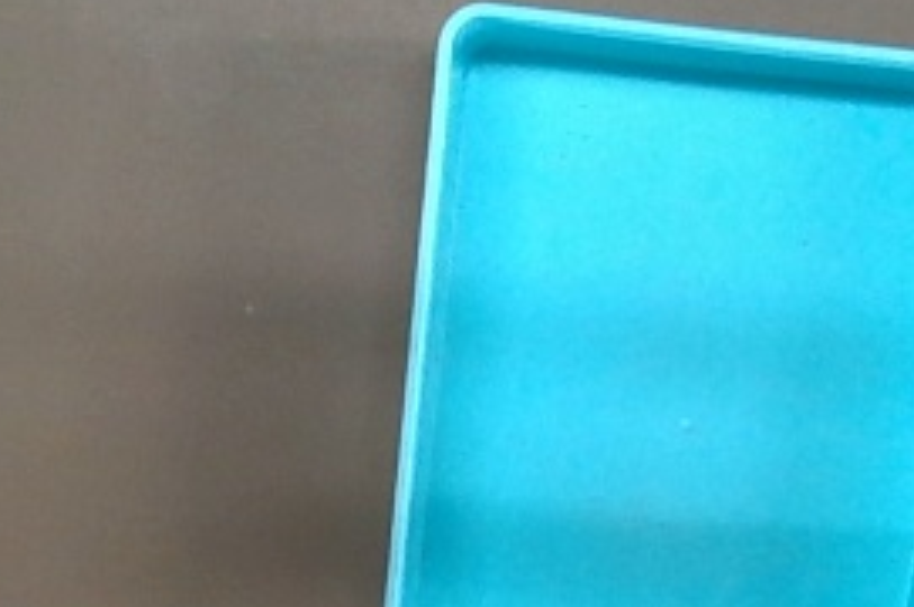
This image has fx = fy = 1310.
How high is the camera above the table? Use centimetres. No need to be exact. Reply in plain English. The camera is at 54 cm.
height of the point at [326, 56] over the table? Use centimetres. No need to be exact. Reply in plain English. It's 0 cm up.
